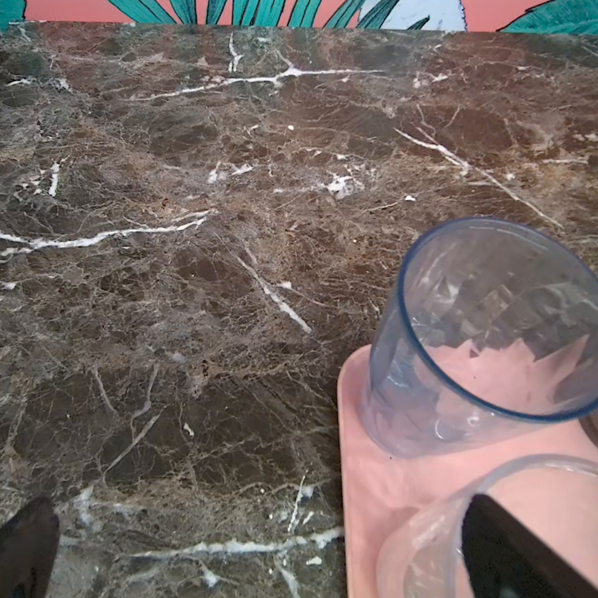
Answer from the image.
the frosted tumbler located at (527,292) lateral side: right
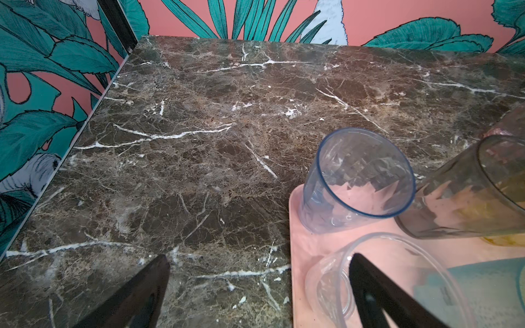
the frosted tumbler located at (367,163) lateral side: right
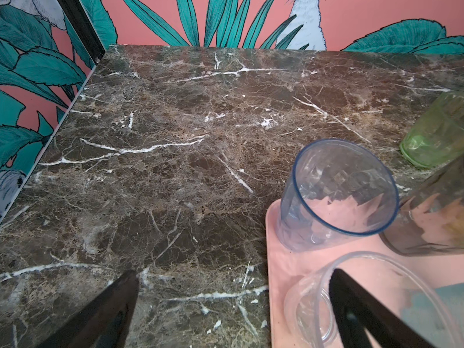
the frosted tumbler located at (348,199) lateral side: right
